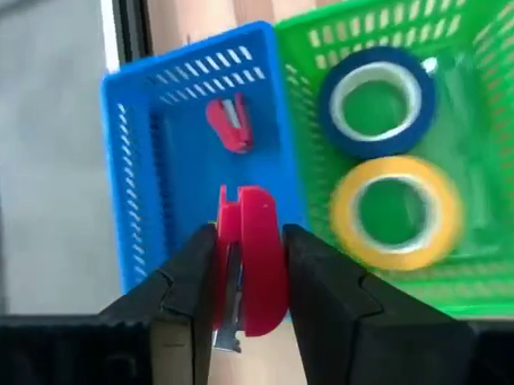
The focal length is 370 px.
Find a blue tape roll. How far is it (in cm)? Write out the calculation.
Pixel: (395, 141)
Endpoints: (368, 49), (385, 155)
Size in the image = √((385 − 368)² + (155 − 49)²) = 107 px
Real size ≈ 5.9 cm
Depth = focal length × real size ÷ size in the image = 370 × 5.9 ÷ 107 = 20.4 cm
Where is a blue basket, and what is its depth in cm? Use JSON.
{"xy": [173, 164], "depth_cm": 26.5}
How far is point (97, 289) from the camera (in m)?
1.234
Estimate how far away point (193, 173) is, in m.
0.261
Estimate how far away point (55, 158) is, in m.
1.408
